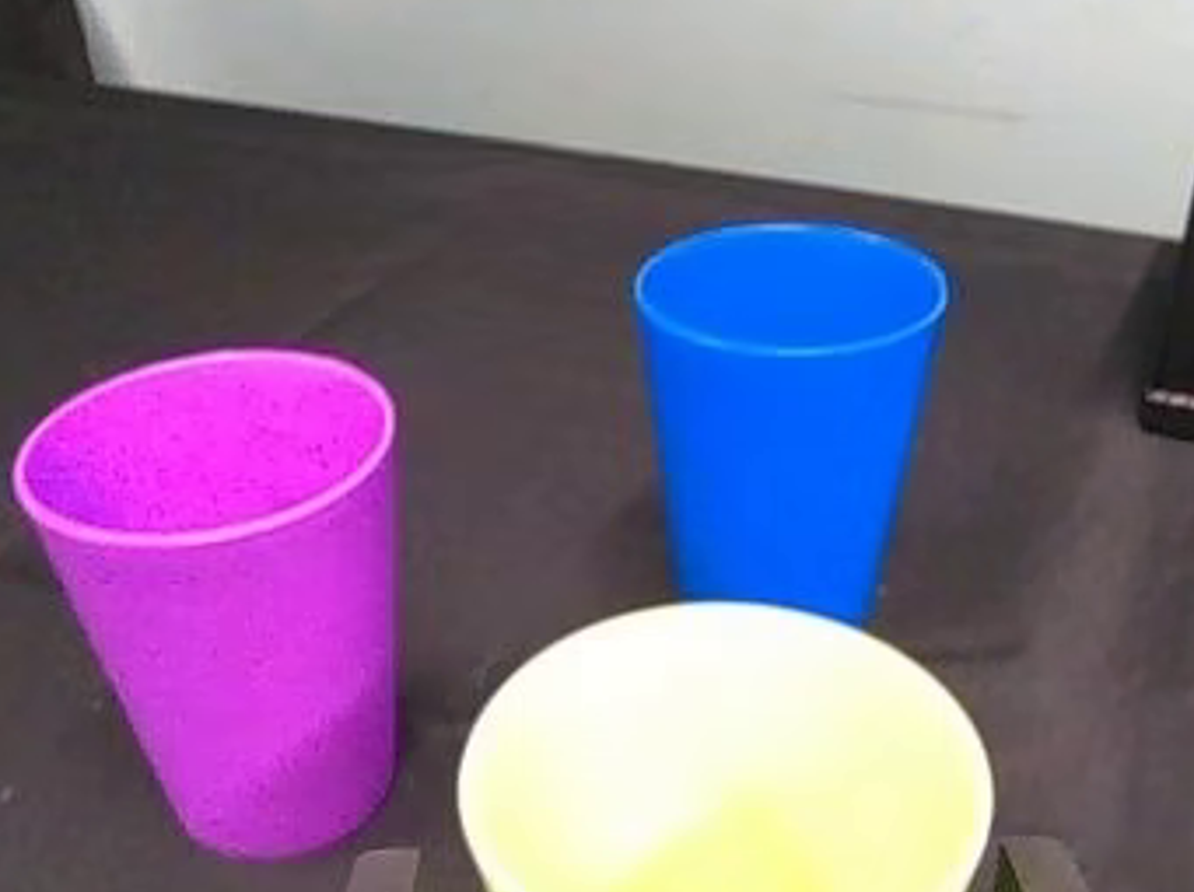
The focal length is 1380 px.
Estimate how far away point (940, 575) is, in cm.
33.6
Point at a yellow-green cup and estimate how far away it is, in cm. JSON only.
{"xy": [723, 799], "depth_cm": 19.1}
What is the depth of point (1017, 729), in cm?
29.1
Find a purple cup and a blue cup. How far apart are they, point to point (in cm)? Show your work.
Purple cup: pixel (208, 494), depth ≈ 26.8 cm
Blue cup: pixel (786, 320), depth ≈ 31.6 cm
Offset across the image ≈ 12.5 cm
Depth offset = 31.6 - 26.8 = 4.8 cm
Distance = √(offset across the image² + depth offset²) = √(12.5² + 4.8²) = 13.4 cm
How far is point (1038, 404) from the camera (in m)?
0.404
